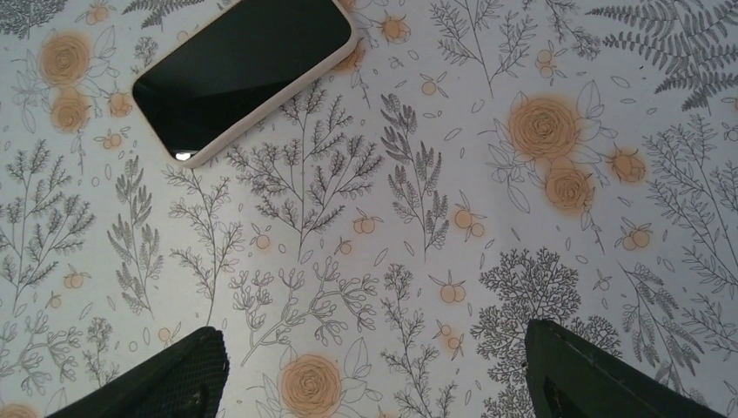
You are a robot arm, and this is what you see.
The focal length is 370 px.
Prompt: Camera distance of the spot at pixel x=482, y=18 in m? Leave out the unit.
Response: 0.248

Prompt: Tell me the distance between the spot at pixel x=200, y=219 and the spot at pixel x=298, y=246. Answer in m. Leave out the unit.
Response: 0.070

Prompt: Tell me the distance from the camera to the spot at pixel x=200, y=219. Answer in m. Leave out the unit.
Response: 0.250

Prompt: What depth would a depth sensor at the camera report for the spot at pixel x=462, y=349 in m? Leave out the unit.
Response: 0.228

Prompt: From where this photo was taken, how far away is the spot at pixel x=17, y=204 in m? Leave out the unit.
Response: 0.262

